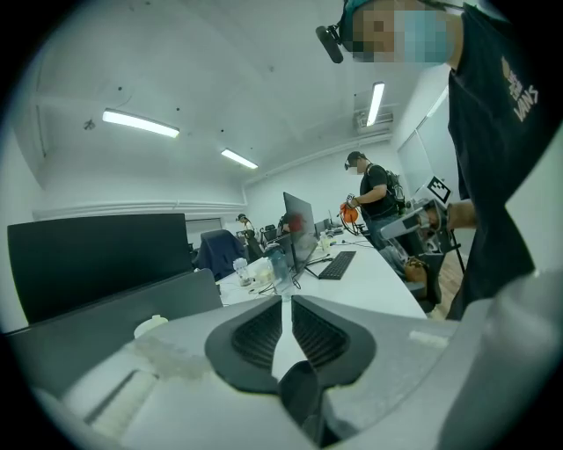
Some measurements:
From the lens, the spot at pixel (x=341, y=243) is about 127 cm away.
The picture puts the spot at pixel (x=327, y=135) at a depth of 298 cm.
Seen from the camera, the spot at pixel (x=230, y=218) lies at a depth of 395 cm.
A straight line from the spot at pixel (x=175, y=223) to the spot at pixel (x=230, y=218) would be 377 cm long.
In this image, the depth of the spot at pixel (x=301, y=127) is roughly 262 cm.
